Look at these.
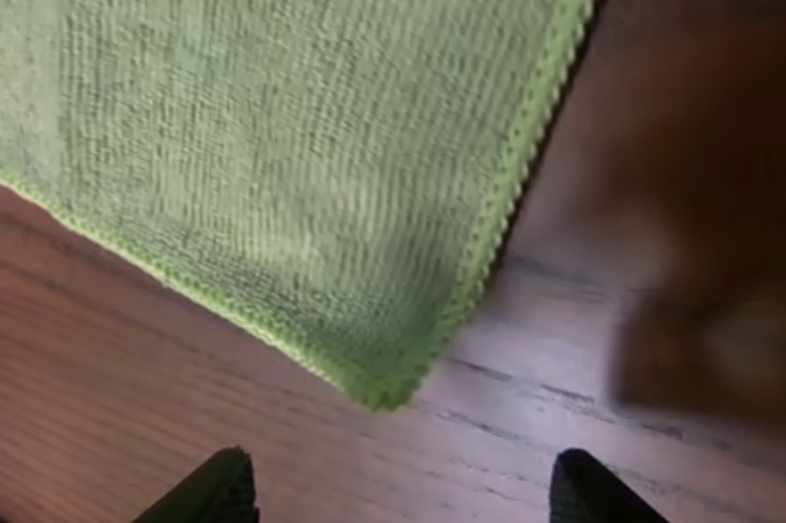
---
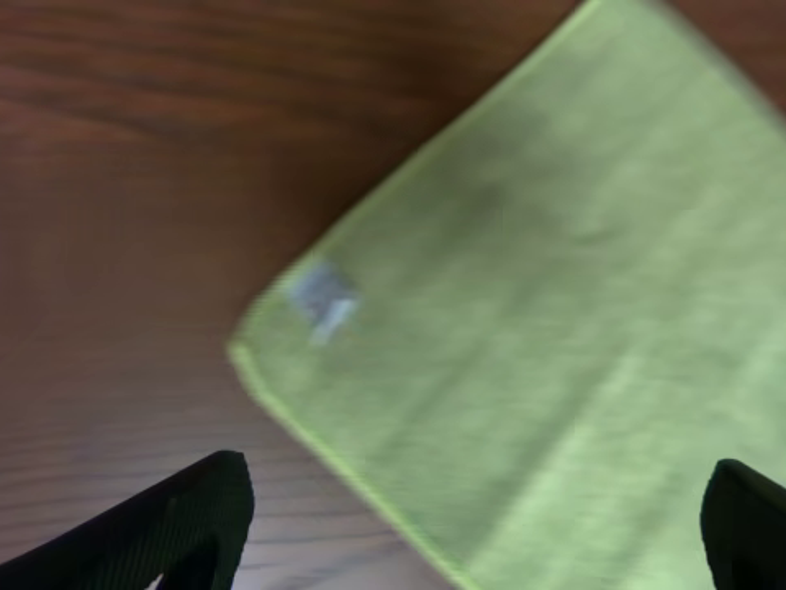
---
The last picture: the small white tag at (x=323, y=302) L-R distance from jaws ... Left: 64 millimeters
